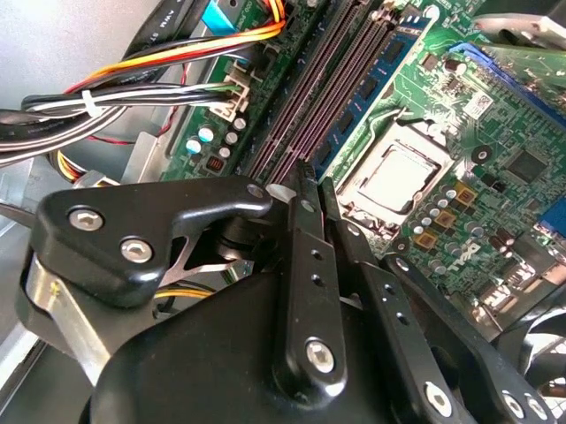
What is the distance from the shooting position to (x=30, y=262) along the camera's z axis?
0.248 ft

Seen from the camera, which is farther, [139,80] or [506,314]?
[506,314]

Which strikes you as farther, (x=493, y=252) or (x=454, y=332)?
(x=493, y=252)

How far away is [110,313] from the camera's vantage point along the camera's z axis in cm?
6.9

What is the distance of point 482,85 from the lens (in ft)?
0.603

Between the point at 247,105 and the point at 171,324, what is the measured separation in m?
0.129

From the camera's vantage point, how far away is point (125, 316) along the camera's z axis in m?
0.070

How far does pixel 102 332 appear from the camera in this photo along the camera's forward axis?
65mm

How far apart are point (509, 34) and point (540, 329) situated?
160 millimetres

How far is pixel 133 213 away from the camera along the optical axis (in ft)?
0.270

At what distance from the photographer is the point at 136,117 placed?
0.199 metres

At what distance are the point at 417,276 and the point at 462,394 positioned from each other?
40 millimetres

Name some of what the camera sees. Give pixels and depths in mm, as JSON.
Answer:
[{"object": "blue ram stick", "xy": [368, 89], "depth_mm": 164}, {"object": "processor socket", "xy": [398, 181], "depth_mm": 204}, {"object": "green motherboard", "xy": [495, 132], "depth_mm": 197}]

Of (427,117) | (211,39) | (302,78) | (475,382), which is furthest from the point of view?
(427,117)

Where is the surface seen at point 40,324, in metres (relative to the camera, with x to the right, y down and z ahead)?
(-0.056, 0.027, 0.080)

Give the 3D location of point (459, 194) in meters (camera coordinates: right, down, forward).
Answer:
(0.106, -0.009, 0.208)

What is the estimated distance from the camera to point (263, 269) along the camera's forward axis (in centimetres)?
11.3

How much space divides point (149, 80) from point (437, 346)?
13.5 cm
